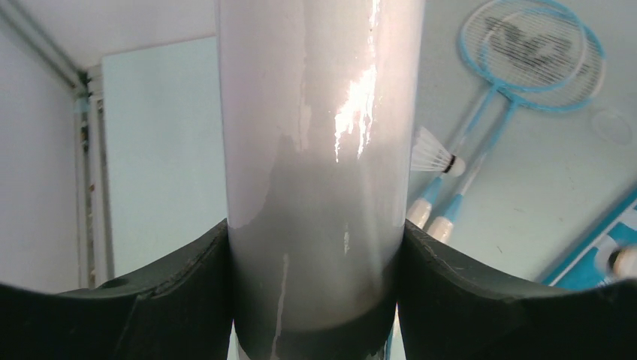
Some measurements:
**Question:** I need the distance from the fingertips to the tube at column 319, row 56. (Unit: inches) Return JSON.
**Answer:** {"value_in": 3.4}

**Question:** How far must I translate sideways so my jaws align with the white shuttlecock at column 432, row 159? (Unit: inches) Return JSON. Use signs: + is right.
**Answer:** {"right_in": 5.9}

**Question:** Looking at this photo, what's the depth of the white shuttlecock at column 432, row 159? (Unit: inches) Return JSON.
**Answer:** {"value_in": 16.6}

